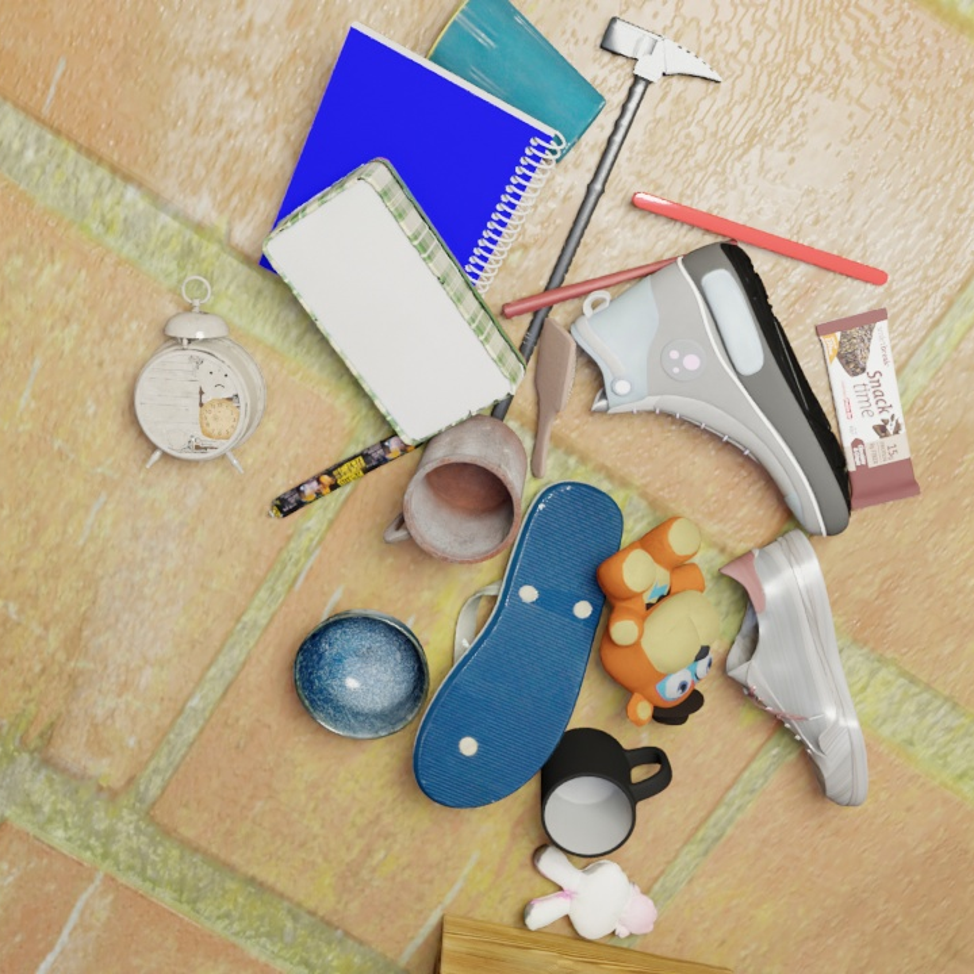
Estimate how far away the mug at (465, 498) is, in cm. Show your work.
Opposite edges: (488, 416), (441, 560)
Physical span across the line of sight ≈ 12.0 cm
Span in pixels = √((488 − 441)² + (560 − 416)²) = 151 px
Focal length ≈ 1240 px
Depth = focal length × physical span / span in pixels = 1240 × 12.0 / 151 = 98.5 cm
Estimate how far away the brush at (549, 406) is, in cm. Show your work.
Opposite edges: (559, 323), (542, 477)
Physical span across the line of sight ≈ 12.4 cm
Span in pixels = √((559 − 542)² + (477 − 323)²) = 155 px
Depth = focal length × physical span / span in pixels = 1240 × 12.4 / 155 = 99.2 cm
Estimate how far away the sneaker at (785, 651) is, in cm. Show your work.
Opposite edges: (777, 537), (846, 805)
Physical span across the line of sight ≈ 22.7 cm
Span in pixels = √((846 − 777)² + (805 − 537)²) = 277 px
Depth = focal length × physical span / span in pixels = 1240 × 22.7 / 277 = 101.6 cm
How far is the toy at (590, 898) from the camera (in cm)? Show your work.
Opposite edges: (527, 904), (654, 926)
Physical span across the line of sight ≈ 11.5 cm
Span in pixels = √((654 − 527)² + (926 − 904)²) = 129 px
Depth = focal length × physical span / span in pixels = 1240 × 11.5 / 129 = 110.5 cm
